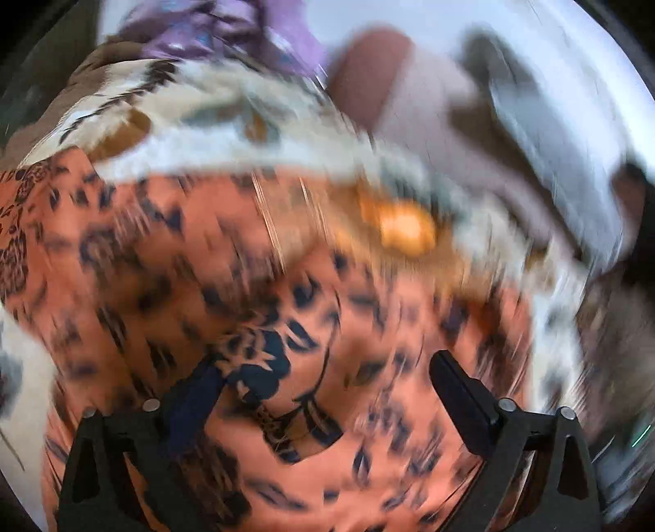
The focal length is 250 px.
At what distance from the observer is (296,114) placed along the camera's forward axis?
0.891ft

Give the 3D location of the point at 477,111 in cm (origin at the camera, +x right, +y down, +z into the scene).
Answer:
(24.7, -27.6, 28.5)

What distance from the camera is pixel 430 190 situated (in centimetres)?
30.2

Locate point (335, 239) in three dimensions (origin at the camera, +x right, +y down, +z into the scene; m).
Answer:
(0.007, -0.032, 0.196)

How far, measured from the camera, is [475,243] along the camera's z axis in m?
0.295

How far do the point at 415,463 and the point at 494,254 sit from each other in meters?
0.300

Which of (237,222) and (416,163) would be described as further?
(416,163)

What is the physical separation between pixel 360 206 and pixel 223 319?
0.157m

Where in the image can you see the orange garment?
(369, 327)

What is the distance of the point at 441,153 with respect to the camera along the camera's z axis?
0.335m

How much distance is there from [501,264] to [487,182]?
0.521 ft

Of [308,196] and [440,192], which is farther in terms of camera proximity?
[440,192]

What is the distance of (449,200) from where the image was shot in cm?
30.8

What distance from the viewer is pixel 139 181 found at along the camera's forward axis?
0.518 feet

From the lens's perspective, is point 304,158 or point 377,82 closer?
point 304,158

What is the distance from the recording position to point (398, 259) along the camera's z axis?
0.212 m

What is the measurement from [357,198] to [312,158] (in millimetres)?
76

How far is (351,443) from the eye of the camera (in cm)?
13.2
